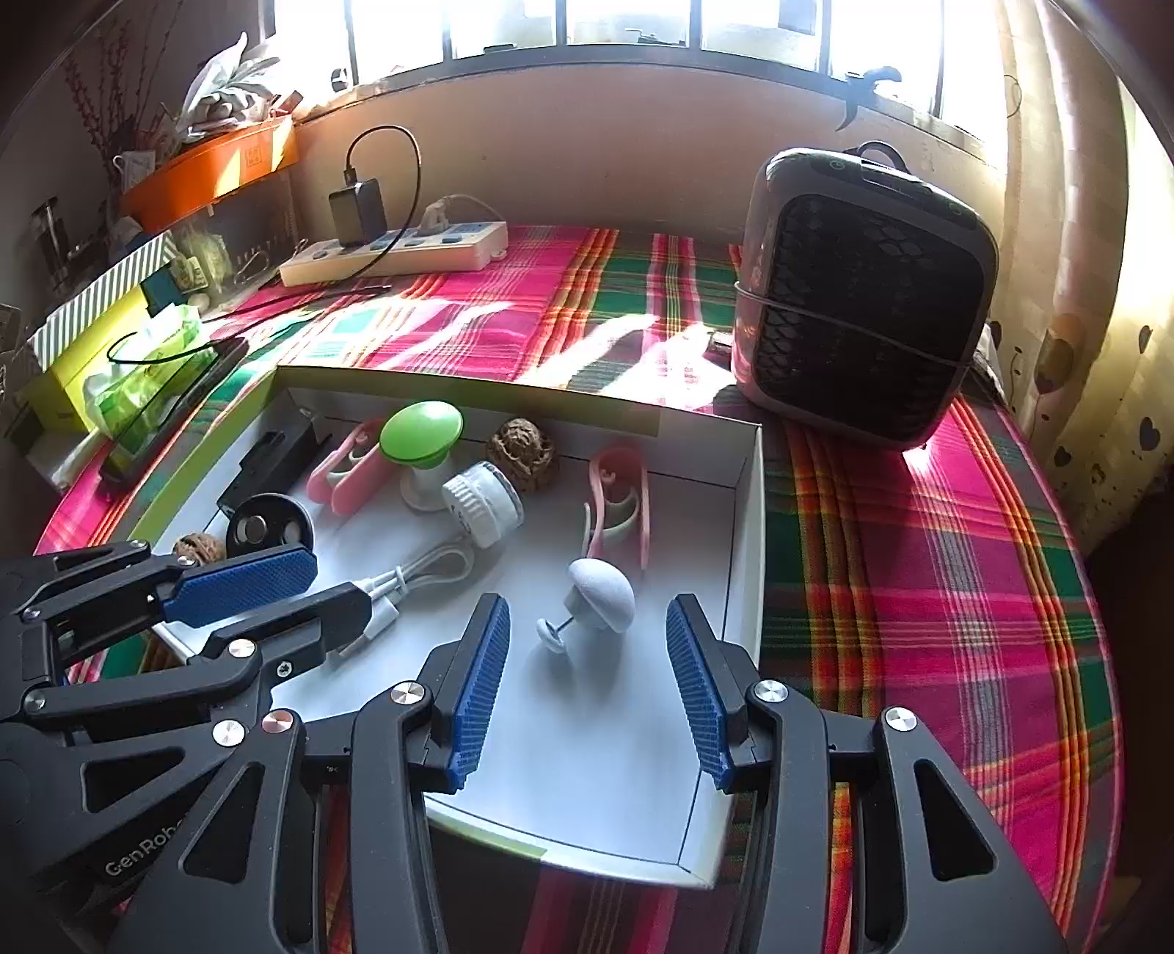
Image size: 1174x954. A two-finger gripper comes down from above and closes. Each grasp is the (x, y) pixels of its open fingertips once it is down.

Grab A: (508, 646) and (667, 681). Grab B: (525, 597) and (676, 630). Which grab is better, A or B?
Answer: B

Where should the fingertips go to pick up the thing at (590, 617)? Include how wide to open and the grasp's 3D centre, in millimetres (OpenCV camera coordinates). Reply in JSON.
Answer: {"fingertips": [[533, 609], [665, 616]], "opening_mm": 42, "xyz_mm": [5, 38, 139]}

